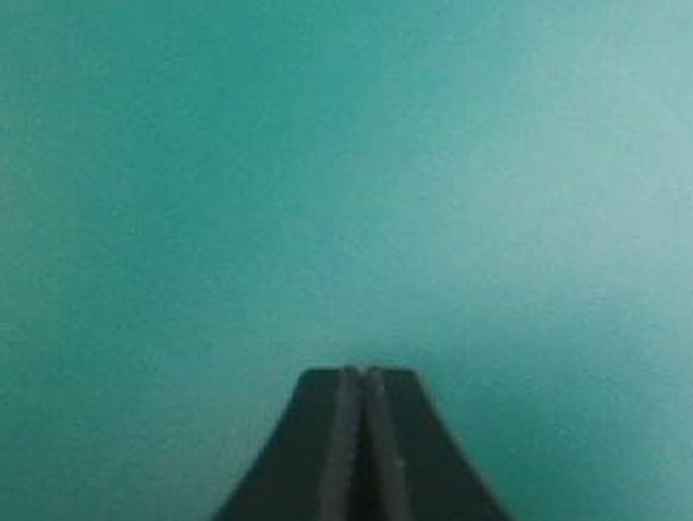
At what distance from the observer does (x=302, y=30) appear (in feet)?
0.47

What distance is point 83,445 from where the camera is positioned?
0.465 feet

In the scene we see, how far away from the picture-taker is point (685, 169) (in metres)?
0.13

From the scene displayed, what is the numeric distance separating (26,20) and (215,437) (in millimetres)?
66

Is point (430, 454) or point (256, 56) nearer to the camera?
point (430, 454)

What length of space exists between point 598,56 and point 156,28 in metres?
0.06

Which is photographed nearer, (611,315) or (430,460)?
(430,460)

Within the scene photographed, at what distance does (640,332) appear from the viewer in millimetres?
131

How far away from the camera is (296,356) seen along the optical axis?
13.8 cm

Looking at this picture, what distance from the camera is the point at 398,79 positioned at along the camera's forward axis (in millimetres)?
141

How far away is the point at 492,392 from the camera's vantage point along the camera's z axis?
134 millimetres

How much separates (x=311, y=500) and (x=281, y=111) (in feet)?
0.22

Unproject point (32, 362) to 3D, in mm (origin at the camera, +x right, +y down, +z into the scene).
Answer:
(-42, 14, 144)

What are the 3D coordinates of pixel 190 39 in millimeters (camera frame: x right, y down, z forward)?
(-22, -31, 146)

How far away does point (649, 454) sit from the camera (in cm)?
13.0

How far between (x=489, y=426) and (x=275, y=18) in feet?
0.20

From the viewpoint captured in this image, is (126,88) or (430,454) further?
(126,88)

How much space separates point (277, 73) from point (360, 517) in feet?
0.21

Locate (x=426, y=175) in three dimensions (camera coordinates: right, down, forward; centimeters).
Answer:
(1.1, -1.1, 13.9)

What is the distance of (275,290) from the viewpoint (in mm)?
140
